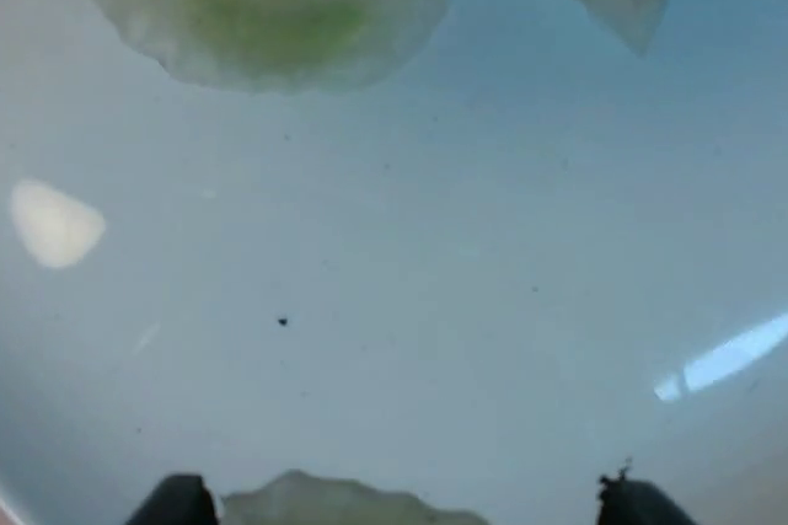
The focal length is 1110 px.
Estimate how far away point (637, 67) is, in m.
0.192
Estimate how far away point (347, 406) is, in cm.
20.6
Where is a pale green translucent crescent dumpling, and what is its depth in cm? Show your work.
Location: (288, 9)
Opposite edges: (104, 14), (447, 5)
Span in pixels = √((447 − 104)² + (14 − 5)²) = 343 px
Physical span ≈ 5.4 cm
Distance = focal length × physical span / span in pixels = 1110 × 5.4 / 343 = 17.5 cm
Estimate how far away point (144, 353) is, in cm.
19.7
